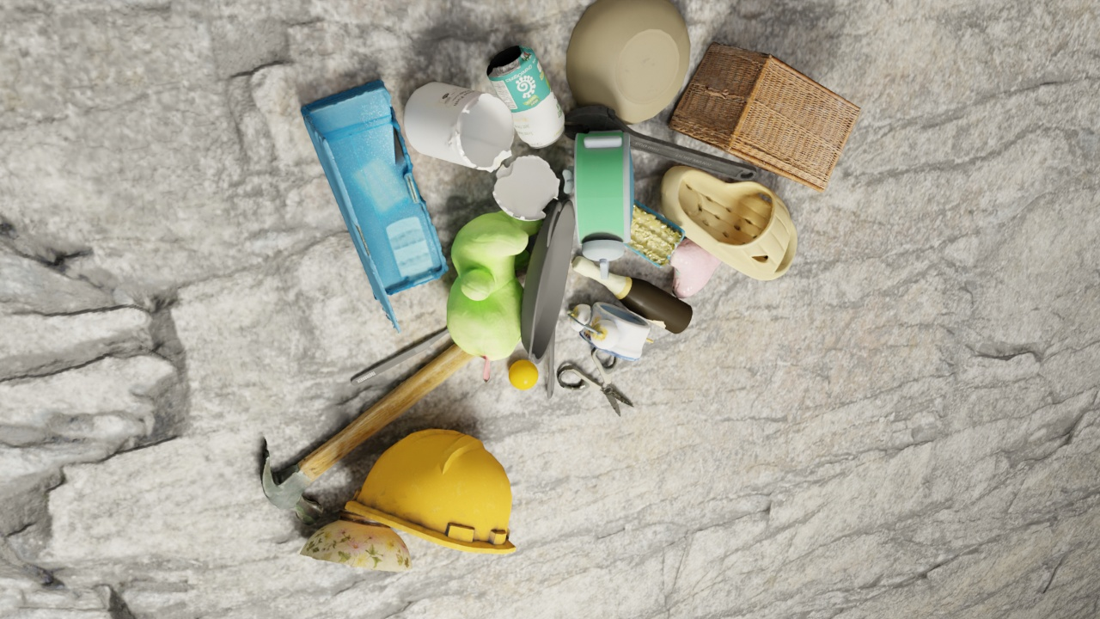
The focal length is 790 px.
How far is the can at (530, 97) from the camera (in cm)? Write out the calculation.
Edges: (504, 49), (551, 144)
Real size across the line of sight ≈ 11.4 cm
Apparent size = √((551 − 504)² + (144 − 49)²) = 106 px
Depth = focal length × real size ÷ apparent size = 790 × 11.4 ÷ 106 = 85.0 cm
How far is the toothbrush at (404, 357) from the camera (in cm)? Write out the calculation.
Edges: (351, 383), (448, 331)
Real size across the line of sight ≈ 13.6 cm
Apparent size = √((448 − 351)² + (383 − 331)²) = 110 px
Depth = focal length × real size ÷ apparent size = 790 × 13.6 ÷ 110 = 97.7 cm
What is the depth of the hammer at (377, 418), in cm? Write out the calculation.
Edges: (453, 343), (290, 510)
Real size across the line of sight ≈ 29.1 cm
Apparent size = √((453 − 290)² + (510 − 343)²) = 233 px
Depth = focal length × real size ÷ apparent size = 790 × 29.1 ÷ 233 = 98.7 cm
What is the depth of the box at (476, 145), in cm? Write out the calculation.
Edges: (411, 94), (558, 196)
Real size across the line of sight ≈ 18.2 cm
Apparent size = √((558 − 411)² + (196 − 94)²) = 179 px
Depth = focal length × real size ÷ apparent size = 790 × 18.2 ÷ 179 = 80.3 cm
